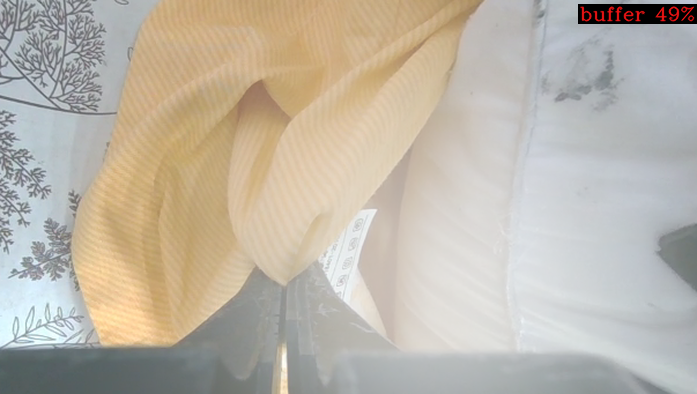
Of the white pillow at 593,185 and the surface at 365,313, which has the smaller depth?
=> The white pillow at 593,185 is nearer the lens.
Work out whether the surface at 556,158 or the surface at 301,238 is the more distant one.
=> The surface at 556,158 is further away.
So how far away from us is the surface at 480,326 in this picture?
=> That's 18.0 cm.
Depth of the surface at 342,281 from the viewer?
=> Its depth is about 17.5 cm.
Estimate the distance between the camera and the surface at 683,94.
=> Estimated at 12.7 cm.
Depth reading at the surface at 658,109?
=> Estimated at 13.0 cm.
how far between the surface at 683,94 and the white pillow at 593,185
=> Best guess: 3.0 cm.
